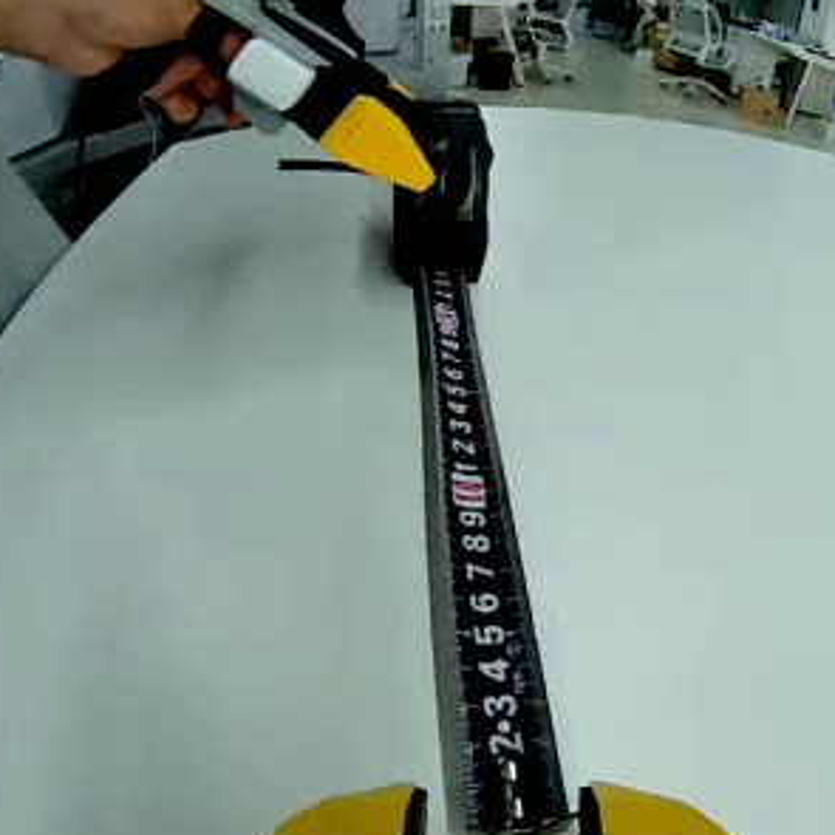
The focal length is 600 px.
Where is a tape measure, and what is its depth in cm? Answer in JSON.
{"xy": [516, 799], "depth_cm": 12.3}
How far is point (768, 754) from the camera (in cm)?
14.2
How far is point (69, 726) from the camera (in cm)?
12.7
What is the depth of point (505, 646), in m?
0.150
